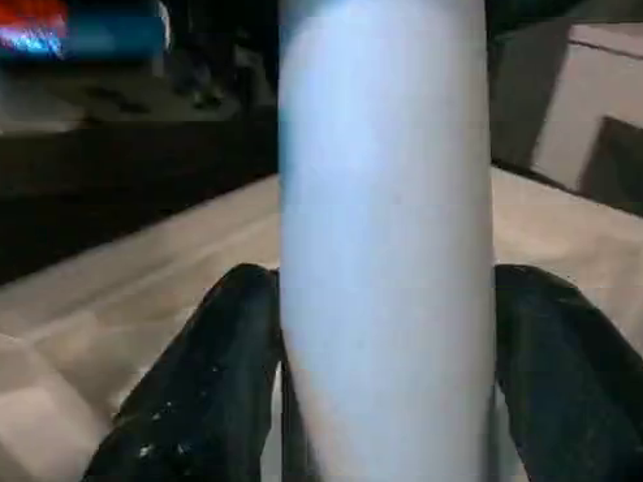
Prompt: What's the depth of the shaft at (380, 259) in this frame?
Response: 3.1 inches

Prompt: What distance separates the surface at (411, 252) from the camera?
Response: 3.1 inches

Prompt: What is the depth value of the surface at (141, 344)?
Response: 13.8 inches

Prompt: What distance separates the surface at (372, 455) from the camera?
Response: 3.1 inches

Prompt: distance from camera to the surface at (427, 50)?
Response: 3.2 inches

Prompt: Work out how far the surface at (426, 123) is from the camera's viewpoint.
Response: 3.2 inches

Prompt: what is distance of the surface at (410, 192) to the camera
Response: 3.2 inches

